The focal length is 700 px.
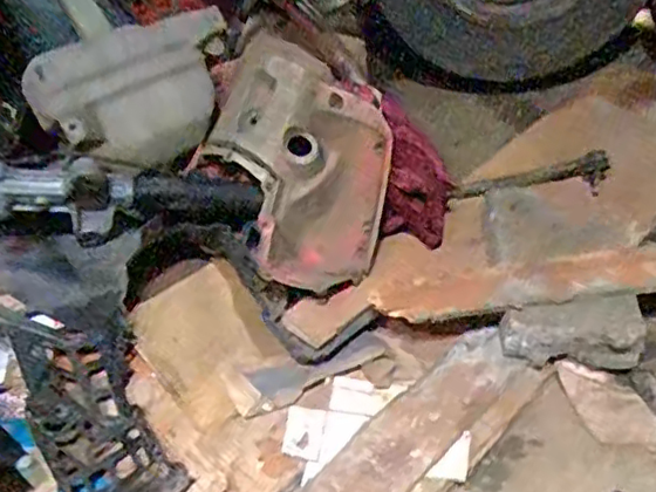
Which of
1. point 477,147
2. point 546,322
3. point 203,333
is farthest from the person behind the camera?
point 477,147

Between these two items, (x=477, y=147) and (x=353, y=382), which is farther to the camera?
(x=477, y=147)

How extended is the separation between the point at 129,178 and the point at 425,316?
429 millimetres

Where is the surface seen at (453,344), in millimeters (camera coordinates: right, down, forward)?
(161, 127, 891)

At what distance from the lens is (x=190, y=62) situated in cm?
101.6

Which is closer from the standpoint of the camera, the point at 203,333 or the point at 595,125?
the point at 203,333

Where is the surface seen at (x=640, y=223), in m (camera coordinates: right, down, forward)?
(0.472, -0.035, 1.053)

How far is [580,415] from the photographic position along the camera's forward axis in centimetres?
84.6

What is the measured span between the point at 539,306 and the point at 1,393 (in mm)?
654

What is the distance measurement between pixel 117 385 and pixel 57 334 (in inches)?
3.79

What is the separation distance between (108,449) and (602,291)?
626 mm

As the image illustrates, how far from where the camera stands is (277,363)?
91.3 centimetres

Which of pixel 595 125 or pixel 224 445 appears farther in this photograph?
pixel 595 125

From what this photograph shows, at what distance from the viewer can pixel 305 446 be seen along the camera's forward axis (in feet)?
2.71

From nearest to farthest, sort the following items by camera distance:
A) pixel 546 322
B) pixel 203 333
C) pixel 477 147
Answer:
pixel 546 322 < pixel 203 333 < pixel 477 147

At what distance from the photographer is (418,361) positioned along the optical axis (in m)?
0.88

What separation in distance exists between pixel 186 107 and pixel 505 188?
0.49 meters

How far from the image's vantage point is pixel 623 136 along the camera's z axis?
1.17 metres

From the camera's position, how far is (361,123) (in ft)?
3.15

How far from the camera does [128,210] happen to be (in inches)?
36.82

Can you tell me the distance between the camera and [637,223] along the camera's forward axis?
3.451 feet

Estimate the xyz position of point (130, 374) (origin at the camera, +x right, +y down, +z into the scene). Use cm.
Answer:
(-24.4, 15.9, 86.4)

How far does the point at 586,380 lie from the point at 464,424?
0.17m
